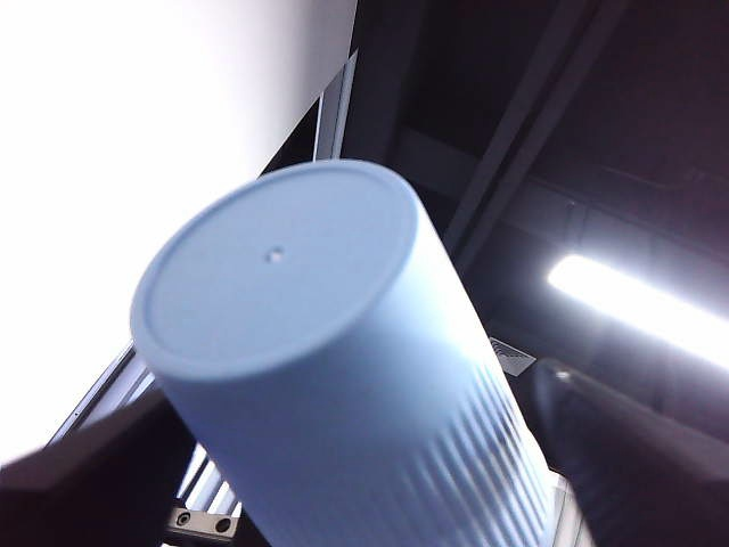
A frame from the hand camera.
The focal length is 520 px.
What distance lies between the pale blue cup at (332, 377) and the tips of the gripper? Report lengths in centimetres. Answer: 5
